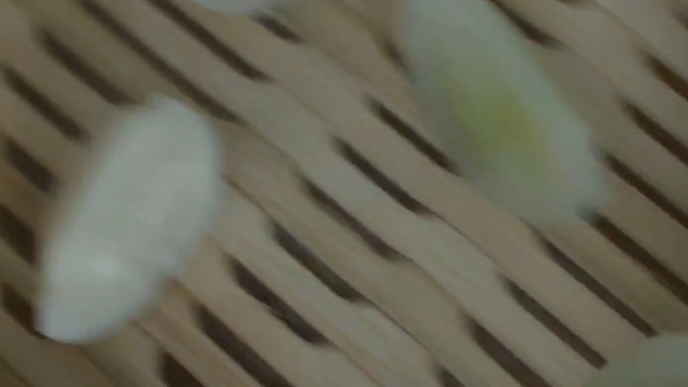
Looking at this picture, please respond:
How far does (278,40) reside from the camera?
0.779ft

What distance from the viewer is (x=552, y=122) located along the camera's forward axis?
0.23 metres

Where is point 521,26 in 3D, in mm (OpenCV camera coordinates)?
(45, -42, 238)

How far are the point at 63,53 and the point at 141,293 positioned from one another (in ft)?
0.22

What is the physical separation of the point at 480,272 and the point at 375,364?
0.04m

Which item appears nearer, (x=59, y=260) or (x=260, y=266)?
(x=59, y=260)

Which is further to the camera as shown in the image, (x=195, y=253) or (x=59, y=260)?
(x=195, y=253)

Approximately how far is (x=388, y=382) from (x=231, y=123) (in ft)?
0.25

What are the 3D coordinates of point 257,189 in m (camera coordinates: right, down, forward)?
(-0.022, -0.001, 0.227)

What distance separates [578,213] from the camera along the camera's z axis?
0.749 feet

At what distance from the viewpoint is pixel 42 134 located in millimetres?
223

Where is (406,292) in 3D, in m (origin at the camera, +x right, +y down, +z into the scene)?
(0.015, 0.025, 0.223)

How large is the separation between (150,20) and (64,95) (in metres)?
0.03

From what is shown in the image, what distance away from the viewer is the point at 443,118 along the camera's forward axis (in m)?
0.23

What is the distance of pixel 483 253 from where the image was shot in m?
0.23

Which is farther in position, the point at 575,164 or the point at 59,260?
the point at 575,164

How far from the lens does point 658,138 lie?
232mm

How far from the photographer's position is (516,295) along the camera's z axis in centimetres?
22.6

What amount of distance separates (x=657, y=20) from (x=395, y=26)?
6.4cm

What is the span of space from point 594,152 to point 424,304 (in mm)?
57

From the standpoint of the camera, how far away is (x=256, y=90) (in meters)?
0.23
